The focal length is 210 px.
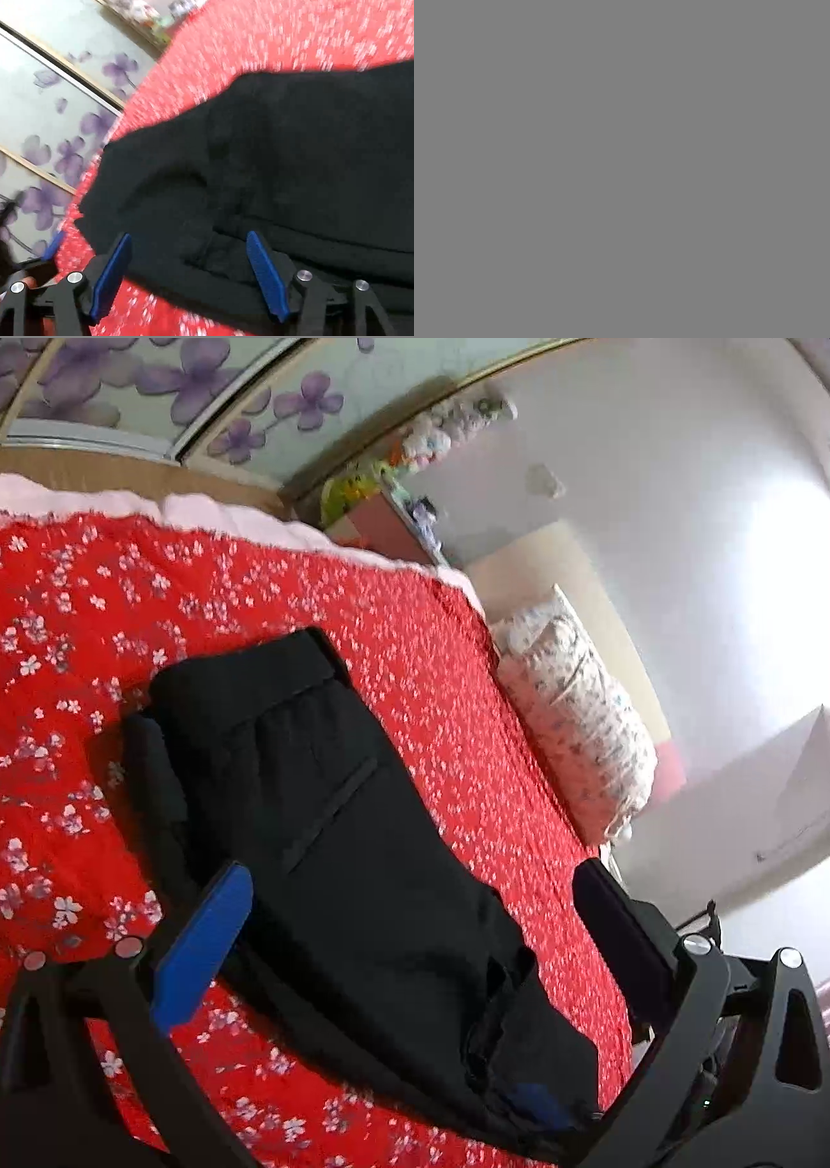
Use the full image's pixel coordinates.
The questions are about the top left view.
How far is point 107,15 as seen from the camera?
1515 mm

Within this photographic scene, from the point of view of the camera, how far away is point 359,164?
12.5 cm

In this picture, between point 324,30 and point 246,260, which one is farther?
point 324,30

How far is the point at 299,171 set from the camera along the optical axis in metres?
0.153

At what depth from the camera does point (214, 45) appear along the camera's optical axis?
0.474 meters

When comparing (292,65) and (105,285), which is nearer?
(105,285)

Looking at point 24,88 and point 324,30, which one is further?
point 24,88

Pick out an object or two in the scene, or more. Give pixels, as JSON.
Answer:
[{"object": "pants", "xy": [294, 169]}]

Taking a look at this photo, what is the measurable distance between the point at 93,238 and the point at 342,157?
334mm

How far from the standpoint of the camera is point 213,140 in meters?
0.234

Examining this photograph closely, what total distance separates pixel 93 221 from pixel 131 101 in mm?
453

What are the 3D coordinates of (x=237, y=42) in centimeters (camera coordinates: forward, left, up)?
(40.6, -7.0, 27.6)

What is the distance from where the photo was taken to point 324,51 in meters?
0.218

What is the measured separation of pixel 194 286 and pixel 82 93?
1728mm

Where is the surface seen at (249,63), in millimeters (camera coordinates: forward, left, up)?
(319, -72, 173)

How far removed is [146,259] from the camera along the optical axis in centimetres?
18.9

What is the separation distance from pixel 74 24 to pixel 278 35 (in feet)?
6.267

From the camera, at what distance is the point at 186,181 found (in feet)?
0.760
